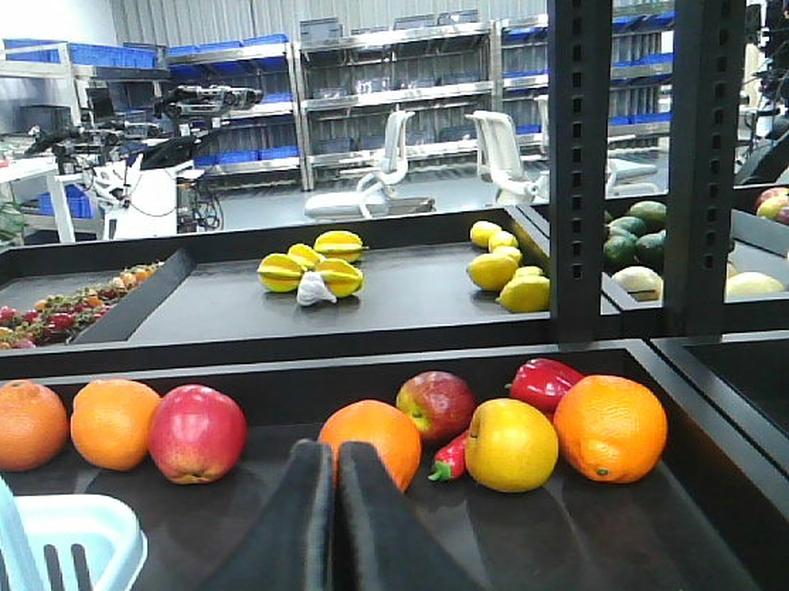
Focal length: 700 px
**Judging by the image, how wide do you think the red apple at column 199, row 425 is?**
92mm

